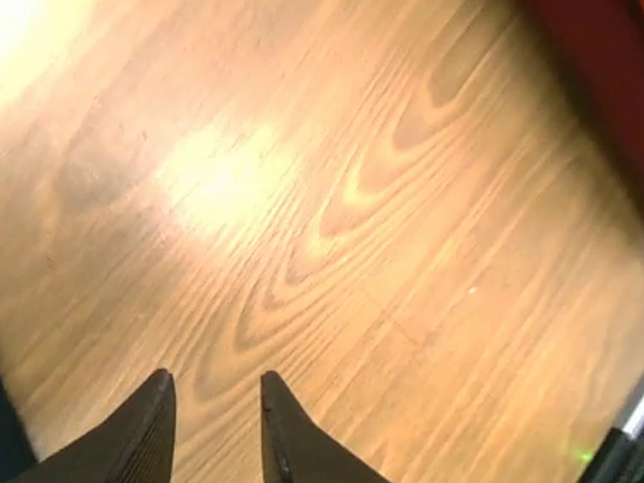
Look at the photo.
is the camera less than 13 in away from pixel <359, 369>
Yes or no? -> Yes
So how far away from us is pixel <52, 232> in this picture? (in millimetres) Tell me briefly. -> Relative to the camera, pixel <52, 232> sits at a depth of 162 mm.
